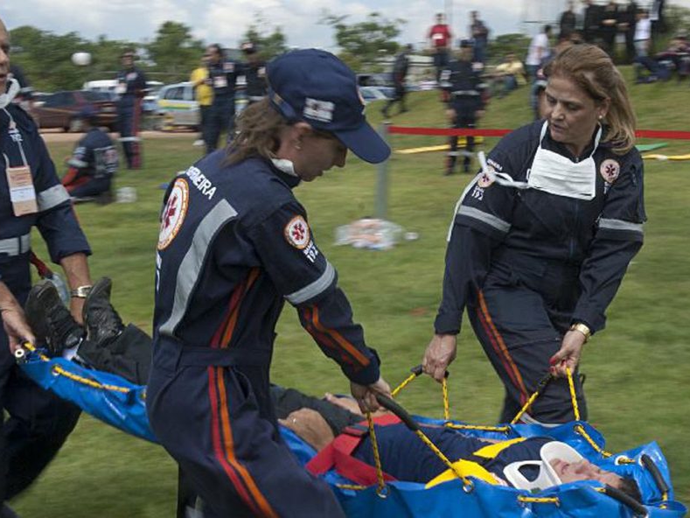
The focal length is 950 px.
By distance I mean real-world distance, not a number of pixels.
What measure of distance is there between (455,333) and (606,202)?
31.0 inches

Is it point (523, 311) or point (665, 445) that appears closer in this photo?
point (523, 311)

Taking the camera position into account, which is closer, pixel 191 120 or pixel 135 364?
pixel 135 364

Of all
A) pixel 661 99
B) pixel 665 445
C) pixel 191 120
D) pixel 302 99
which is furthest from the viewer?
pixel 191 120

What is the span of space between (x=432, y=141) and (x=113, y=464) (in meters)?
15.8

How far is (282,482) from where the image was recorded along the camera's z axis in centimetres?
273

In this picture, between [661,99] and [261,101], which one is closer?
[261,101]

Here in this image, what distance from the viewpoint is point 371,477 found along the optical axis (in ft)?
11.0

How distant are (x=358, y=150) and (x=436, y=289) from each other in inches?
214

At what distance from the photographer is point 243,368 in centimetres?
281

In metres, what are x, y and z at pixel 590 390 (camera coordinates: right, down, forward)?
(1.49, 0.80, 5.80)

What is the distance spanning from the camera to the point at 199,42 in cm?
5254

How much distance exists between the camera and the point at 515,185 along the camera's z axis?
3688 mm

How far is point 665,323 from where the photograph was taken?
7055 mm

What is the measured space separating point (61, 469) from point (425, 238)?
567 cm

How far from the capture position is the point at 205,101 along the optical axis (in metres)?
16.0

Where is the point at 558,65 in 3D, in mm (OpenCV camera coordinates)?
(811, -736, 3631)

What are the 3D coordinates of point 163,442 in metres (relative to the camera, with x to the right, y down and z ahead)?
(-0.55, 0.55, 2.87)

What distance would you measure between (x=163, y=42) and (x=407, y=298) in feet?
154

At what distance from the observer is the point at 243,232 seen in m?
2.61

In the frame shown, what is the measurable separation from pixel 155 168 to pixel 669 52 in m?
12.4

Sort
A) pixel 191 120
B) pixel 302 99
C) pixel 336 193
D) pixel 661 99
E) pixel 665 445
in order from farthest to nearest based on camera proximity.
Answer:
pixel 191 120, pixel 661 99, pixel 336 193, pixel 665 445, pixel 302 99

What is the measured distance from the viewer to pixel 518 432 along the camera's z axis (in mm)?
3727
